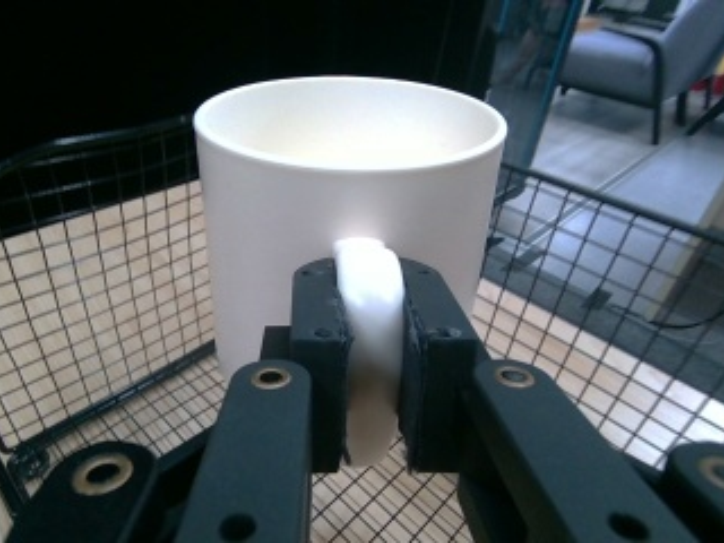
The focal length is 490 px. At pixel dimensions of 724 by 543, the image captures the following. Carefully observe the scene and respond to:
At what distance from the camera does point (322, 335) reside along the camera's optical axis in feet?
0.245

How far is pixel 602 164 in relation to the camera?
8.304 feet

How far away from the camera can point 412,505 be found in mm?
252

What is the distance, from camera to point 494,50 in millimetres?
1318

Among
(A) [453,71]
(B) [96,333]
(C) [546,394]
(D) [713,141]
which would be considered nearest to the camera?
(C) [546,394]

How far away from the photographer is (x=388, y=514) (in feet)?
0.809

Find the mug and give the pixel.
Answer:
[349, 191]

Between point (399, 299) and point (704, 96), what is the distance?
440.2cm

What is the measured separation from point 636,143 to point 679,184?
537 mm

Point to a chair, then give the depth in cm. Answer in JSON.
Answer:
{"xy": [639, 55], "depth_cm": 289.2}

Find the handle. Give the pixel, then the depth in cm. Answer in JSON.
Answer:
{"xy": [365, 340], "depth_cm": 8.4}

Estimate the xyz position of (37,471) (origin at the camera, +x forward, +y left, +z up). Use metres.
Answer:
(0.239, 0.167, -0.103)

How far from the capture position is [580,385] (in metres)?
0.340

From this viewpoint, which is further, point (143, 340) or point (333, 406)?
point (143, 340)

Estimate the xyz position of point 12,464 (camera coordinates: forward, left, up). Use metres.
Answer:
(0.236, 0.179, -0.099)

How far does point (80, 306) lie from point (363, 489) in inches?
9.71

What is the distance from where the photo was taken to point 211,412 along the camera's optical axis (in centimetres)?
28.4

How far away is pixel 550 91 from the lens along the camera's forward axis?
179.3 centimetres

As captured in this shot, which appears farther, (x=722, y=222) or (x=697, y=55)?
(x=697, y=55)

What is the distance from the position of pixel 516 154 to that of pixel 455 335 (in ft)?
6.270
